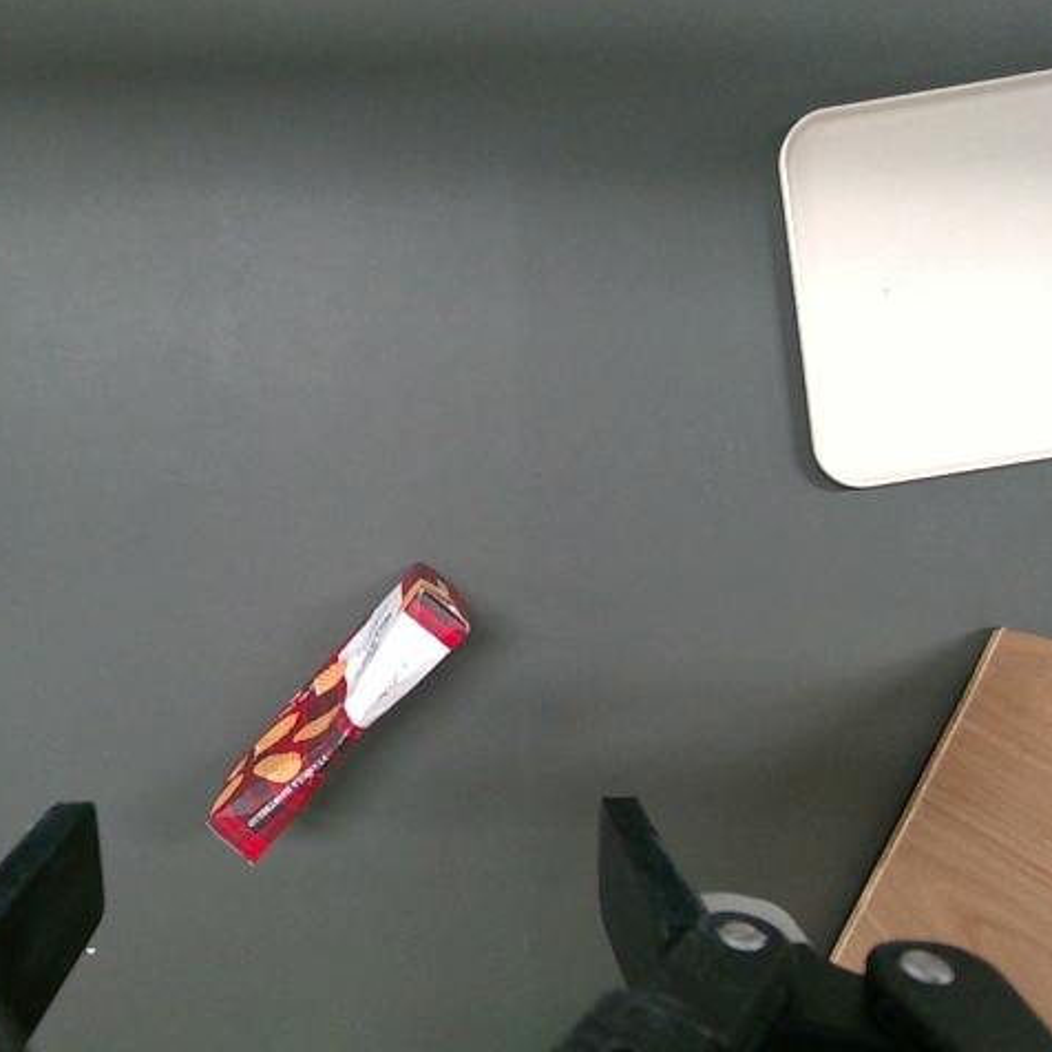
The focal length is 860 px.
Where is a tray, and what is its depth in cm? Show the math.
Position in the image: (953, 279)
Edge pixels: (938, 89), (984, 469)
Size in the image = √((984 - 938)² + (469 - 89)²) = 383 px
Real size ≈ 26.8 cm
Depth = focal length × real size / size in the image = 860 × 26.8 / 383 = 60.2 cm
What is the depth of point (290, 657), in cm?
64.2
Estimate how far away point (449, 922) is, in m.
0.658
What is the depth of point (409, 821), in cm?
65.2
